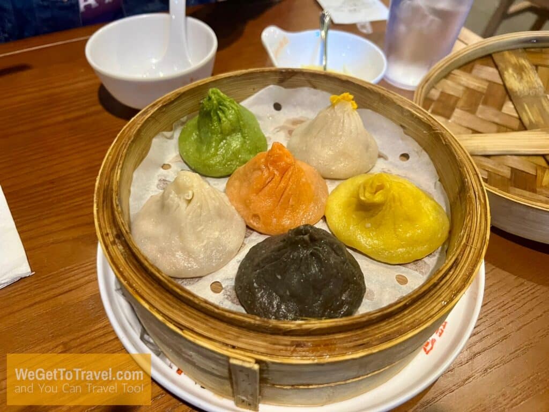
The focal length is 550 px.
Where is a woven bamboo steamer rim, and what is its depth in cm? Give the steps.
Pixel: (287, 332)
Edge pixels: (97, 227), (479, 263)
Apparent size = √((479 − 97)² + (263 − 227)²) = 384 px
Real size ≈ 17.1 cm
Depth = focal length × real size / apparent size = 550 × 17.1 / 384 = 24.5 cm
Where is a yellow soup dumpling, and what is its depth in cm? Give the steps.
Pixel: (387, 218)
Edge pixels: (327, 200), (447, 235)
Apparent size = √((447 − 327)² + (235 − 200)²) = 125 px
Real size ≈ 6.8 cm
Depth = focal length × real size / apparent size = 550 × 6.8 / 125 = 29.9 cm
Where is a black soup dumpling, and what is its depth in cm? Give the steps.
Pixel: (300, 277)
Edge pixels: (235, 278), (363, 276)
Apparent size = √((363 − 235)² + (278 − 276)²) = 128 px
Real size ≈ 6.2 cm
Depth = focal length × real size / apparent size = 550 × 6.2 / 128 = 26.6 cm
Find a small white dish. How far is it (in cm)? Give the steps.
Pixel: (145, 50)
Edge pixels: (89, 63), (216, 49)
Apparent size = √((216 − 89)² + (63 − 49)²) = 128 px
Real size ≈ 10.3 cm
Depth = focal length × real size / apparent size = 550 × 10.3 / 128 = 44.3 cm
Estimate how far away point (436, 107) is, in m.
0.40
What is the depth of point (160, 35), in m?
0.47
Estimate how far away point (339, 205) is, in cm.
31.8
